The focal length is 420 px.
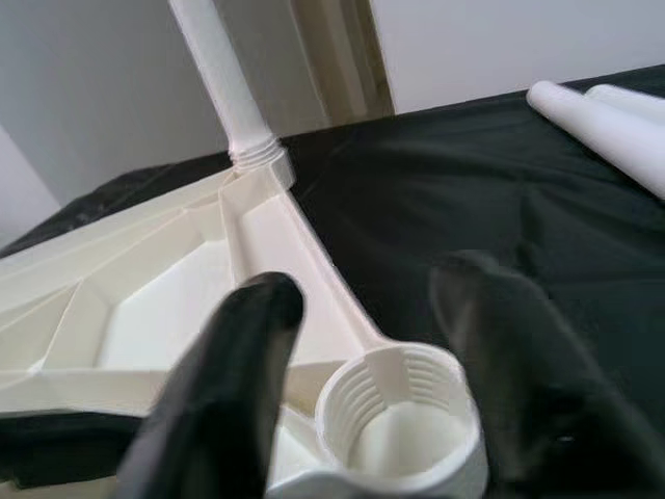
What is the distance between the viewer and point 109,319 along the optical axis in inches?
12.57

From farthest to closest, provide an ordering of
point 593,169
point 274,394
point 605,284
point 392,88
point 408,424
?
1. point 392,88
2. point 593,169
3. point 605,284
4. point 408,424
5. point 274,394

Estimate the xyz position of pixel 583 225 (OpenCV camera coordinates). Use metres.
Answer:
(0.169, -0.013, 0.284)

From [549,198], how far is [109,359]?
33.7 centimetres

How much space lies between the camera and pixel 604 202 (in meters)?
0.297

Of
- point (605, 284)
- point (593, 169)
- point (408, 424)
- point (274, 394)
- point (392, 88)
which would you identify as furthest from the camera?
point (392, 88)

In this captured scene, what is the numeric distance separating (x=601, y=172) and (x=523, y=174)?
5.9 centimetres

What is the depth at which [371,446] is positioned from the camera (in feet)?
0.518

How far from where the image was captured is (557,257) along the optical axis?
0.263 metres

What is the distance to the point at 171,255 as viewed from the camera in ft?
1.220

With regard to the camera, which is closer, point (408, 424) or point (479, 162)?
point (408, 424)

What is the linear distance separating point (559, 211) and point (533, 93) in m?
0.235

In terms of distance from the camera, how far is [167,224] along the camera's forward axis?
37.7cm

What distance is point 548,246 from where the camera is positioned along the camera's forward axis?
0.273 m

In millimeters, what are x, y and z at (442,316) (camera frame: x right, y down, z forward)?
(24, 16, 94)

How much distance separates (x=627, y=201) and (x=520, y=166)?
10.0cm

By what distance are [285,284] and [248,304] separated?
13mm

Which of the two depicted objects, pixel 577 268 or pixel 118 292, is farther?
pixel 118 292

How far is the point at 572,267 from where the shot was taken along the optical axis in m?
0.250

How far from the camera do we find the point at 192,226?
38.7 centimetres

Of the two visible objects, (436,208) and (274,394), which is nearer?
(274,394)

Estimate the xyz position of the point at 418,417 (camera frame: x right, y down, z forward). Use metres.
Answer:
(0.033, 0.067, 0.164)

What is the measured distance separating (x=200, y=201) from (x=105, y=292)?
0.115 meters
